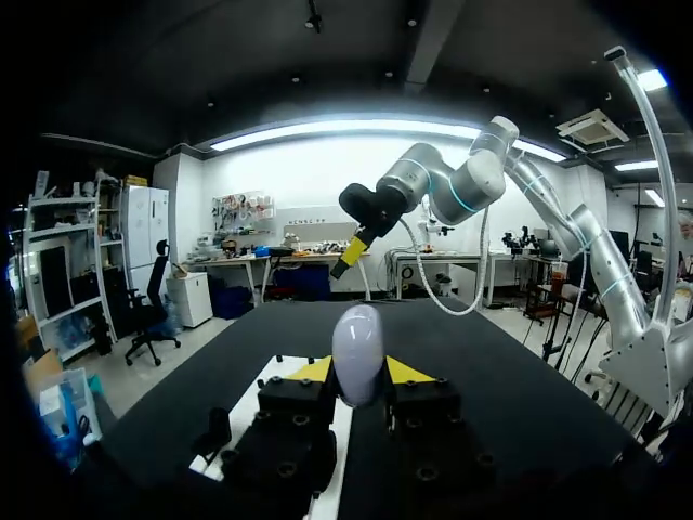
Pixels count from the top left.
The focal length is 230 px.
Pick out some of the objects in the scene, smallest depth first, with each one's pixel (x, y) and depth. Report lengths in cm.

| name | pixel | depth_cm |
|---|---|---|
| white cabinet | [190, 294] | 208.2 |
| white workbench | [400, 259] | 243.4 |
| white workbench | [246, 261] | 256.6 |
| white workbench | [494, 257] | 262.8 |

